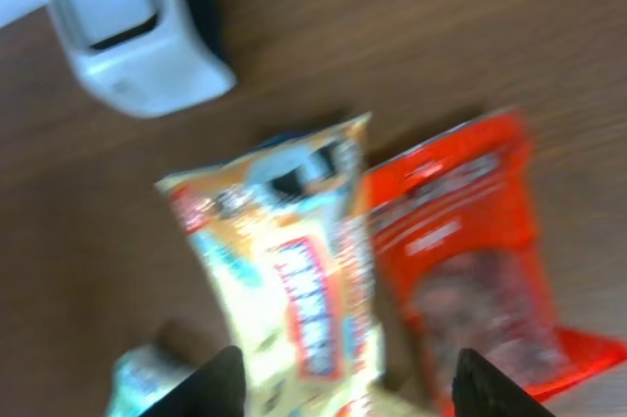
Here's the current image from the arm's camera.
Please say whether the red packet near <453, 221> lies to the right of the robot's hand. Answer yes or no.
Yes
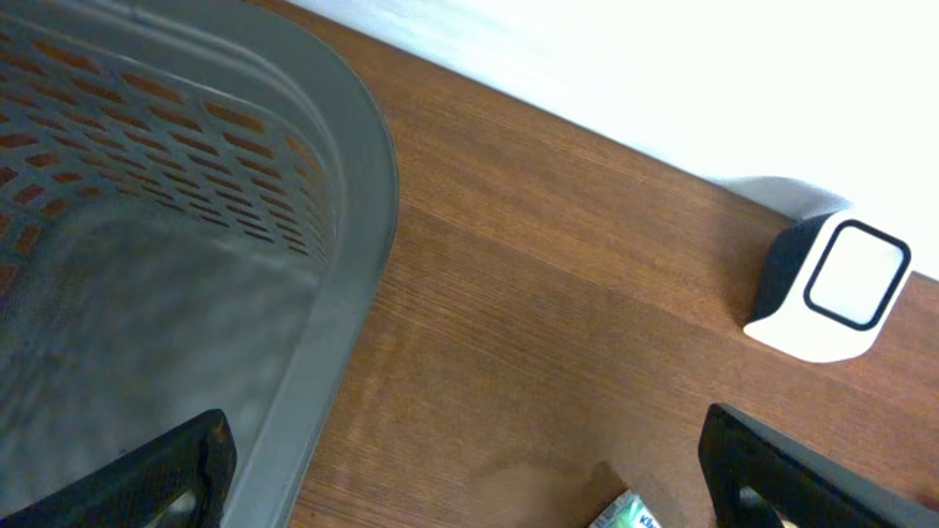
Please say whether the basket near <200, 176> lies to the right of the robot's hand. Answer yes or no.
No
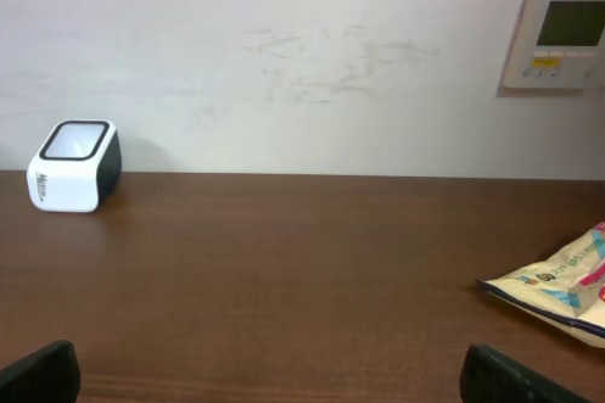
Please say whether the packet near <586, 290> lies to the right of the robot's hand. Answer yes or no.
Yes
